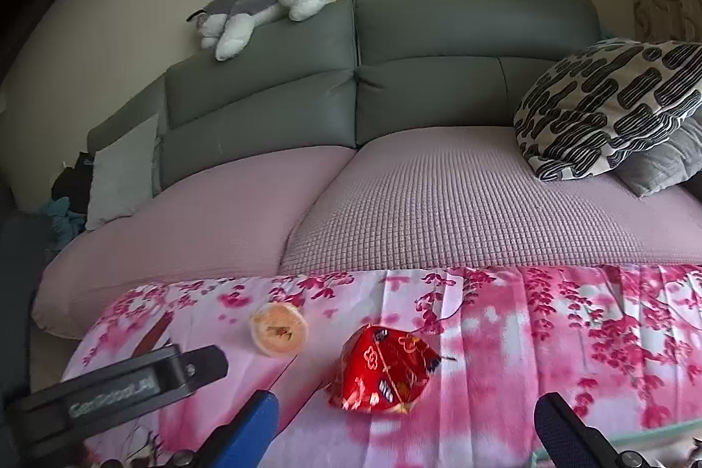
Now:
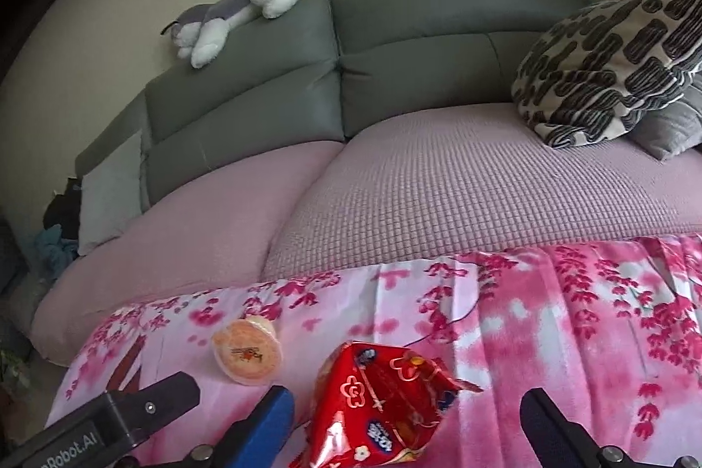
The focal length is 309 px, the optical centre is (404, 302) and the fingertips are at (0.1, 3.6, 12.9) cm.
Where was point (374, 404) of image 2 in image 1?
[383, 368]
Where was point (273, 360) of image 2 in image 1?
[300, 338]
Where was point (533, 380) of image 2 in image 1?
[496, 366]
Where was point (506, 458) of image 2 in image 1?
[472, 418]
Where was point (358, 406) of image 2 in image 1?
[373, 368]
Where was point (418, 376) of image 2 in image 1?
[415, 349]
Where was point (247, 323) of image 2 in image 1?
[282, 307]
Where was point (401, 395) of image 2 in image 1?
[403, 362]
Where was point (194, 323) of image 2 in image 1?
[223, 305]
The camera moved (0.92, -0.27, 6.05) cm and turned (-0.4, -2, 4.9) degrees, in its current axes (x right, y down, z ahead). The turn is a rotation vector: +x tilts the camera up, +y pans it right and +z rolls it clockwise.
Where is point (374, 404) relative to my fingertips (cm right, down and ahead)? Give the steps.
Match in image 1: (383, 368)
Lens distortion: too large to triangulate
Estimated depth ≈ 11.8 cm
Right of the camera ≈ -1.2 cm
Down from the camera ≈ 4.1 cm
From the fingertips = (right, down, depth) - fingertips = (-1.2, 4.1, 11.8) - (0.1, 3.6, 12.9) = (-1.3, 0.5, -1.1) cm
Between the fingers? yes
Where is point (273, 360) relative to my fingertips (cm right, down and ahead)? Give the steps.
Match in image 1: (300, 338)
Lens distortion: too large to triangulate
Estimated depth ≈ 17.8 cm
Right of the camera ≈ -8.2 cm
Down from the camera ≈ 3.6 cm
From the fingertips = (right, down, depth) - fingertips = (-8.2, 3.6, 17.8) - (0.1, 3.6, 12.9) = (-8.3, 0.0, 4.9) cm
Between the fingers? no
